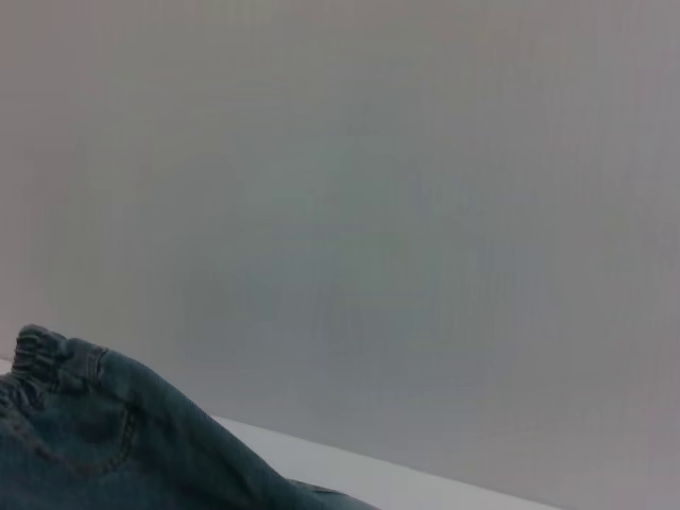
Along the camera's viewing axis, pixel column 264, row 233 is 44.8 centimetres out.
distance from pixel column 272, row 65 to pixel column 264, row 233 is roughly 11.2 centimetres
Between pixel column 180, row 332 and pixel column 386, row 247, the nearer to the camera turns out to be pixel column 386, row 247.
The picture puts pixel column 272, row 65 at a depth of 41.4 centimetres.
